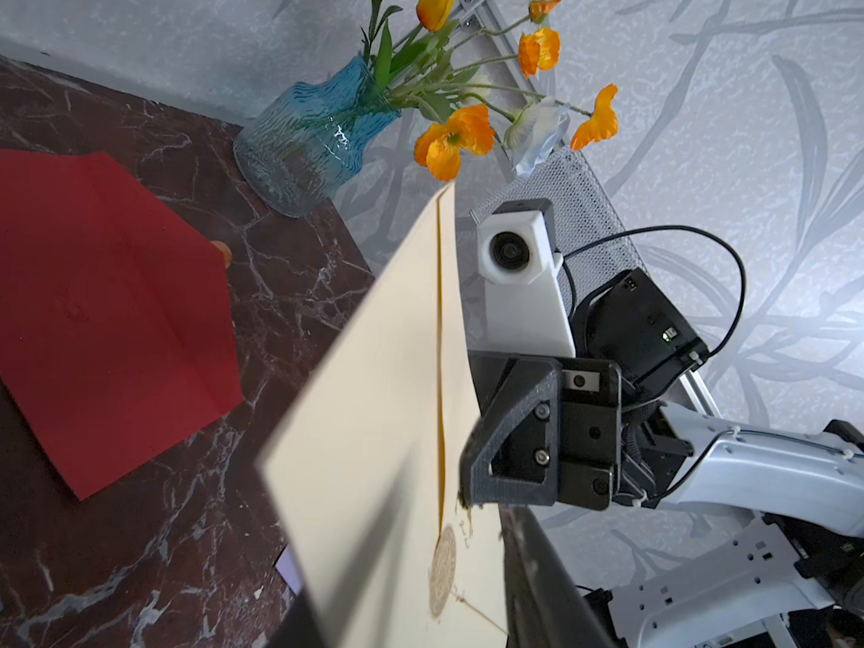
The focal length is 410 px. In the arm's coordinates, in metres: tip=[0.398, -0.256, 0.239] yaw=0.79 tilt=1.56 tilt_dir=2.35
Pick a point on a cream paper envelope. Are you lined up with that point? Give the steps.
Cream paper envelope: pixel (399, 556)
Spot straight below the gripper: (427, 534)
Gap right in the image ≈ -0.009 m
Gap up in the image ≈ -0.009 m
Image right, in the arm's axes = (cos(yaw), sin(yaw)) = (cos(0.79), sin(0.79)) = (0.704, 0.710)
Image up, in the arm's axes = (-sin(yaw), cos(yaw)) = (-0.710, 0.704)
Move = gap right × image right + gap up × image up = -0.009 × (0.704, 0.710) + (-0.009) × (-0.710, 0.704) = (0.000, -0.013) m
New position = tip + move = (0.398, -0.256) + (0.000, -0.013) = (0.398, -0.269) m
Length of the move = √(0.000² + (-0.013)²) = 0.013 m
Lined up (within 0.02 m)? 0.013 < 0.02, so yes
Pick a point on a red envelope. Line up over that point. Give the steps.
Red envelope: pixel (83, 280)
Spot straight below the gripper: (427, 534)
Gap right in the image ≈ -0.117 m
Gap up in the image ≈ 0.196 m
Image right, in the arm's axes = (cos(yaw), sin(yaw)) = (cos(0.79), sin(0.79)) = (0.704, 0.710)
Image up, in the arm's axes = (-sin(yaw), cos(yaw)) = (-0.710, 0.704)
Move = gap right × image right + gap up × image up = -0.117 × (0.704, 0.710) + 0.196 × (-0.710, 0.704) = (-0.222, 0.055) m
New position = tip + move = (0.398, -0.256) + (-0.222, 0.055) = (0.176, -0.201) m
Length of the move = √((-0.222)² + 0.055²) = 0.229 m
Already lined up (within 0.02 m)? 0.229 ≥ 0.02, so no
